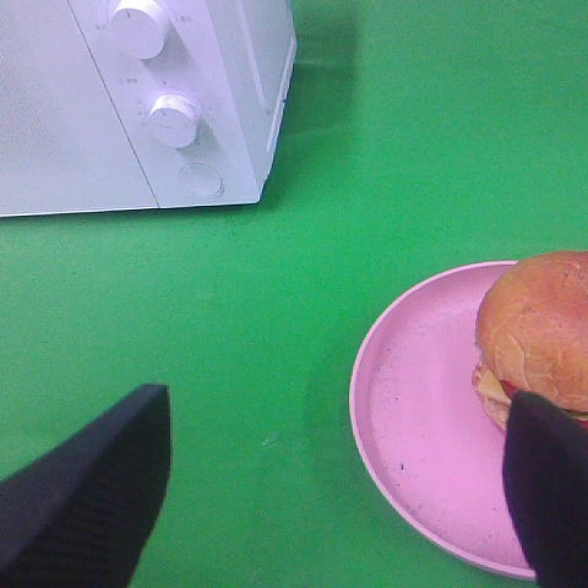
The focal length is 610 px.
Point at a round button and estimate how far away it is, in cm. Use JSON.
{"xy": [140, 25], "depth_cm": 39.9}
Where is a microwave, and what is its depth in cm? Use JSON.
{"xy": [93, 104], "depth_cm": 46.2}
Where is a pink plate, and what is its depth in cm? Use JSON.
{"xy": [429, 444], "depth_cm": 37.2}
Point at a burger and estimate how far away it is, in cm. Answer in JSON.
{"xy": [578, 330], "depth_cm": 29.9}
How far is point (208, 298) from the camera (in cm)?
47.9
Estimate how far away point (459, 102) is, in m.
0.613
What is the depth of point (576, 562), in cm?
9.4
